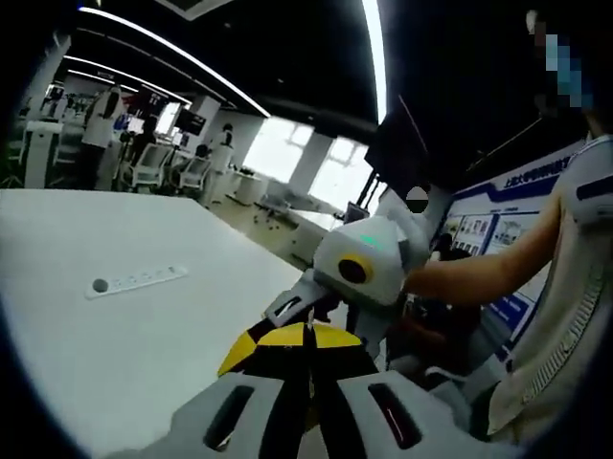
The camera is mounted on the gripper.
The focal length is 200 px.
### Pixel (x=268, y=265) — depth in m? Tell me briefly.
0.8 m or so.

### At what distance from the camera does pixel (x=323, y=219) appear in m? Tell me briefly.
Maybe 3.0 m.

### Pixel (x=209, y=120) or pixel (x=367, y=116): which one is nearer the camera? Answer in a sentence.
Pixel (x=367, y=116) sits closer.

